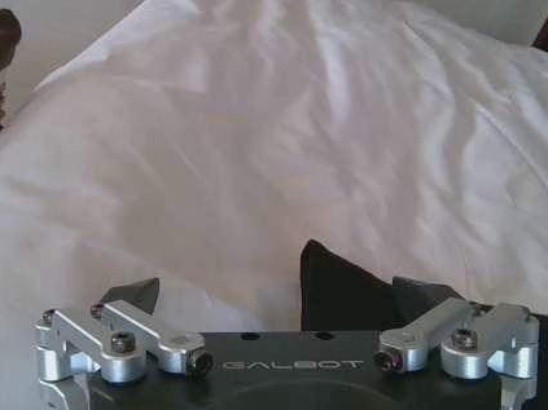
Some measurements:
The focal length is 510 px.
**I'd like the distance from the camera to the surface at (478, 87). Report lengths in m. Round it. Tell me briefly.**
Close to 0.82 m.

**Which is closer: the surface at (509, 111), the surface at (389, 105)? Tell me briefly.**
The nearer one is the surface at (389, 105).

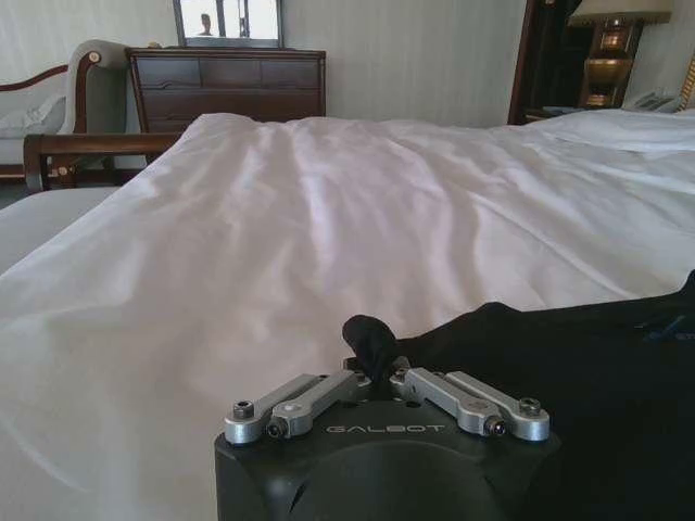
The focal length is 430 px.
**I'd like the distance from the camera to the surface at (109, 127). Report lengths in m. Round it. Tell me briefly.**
Close to 2.63 m.

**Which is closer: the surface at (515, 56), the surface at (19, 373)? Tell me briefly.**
The nearer one is the surface at (19, 373).

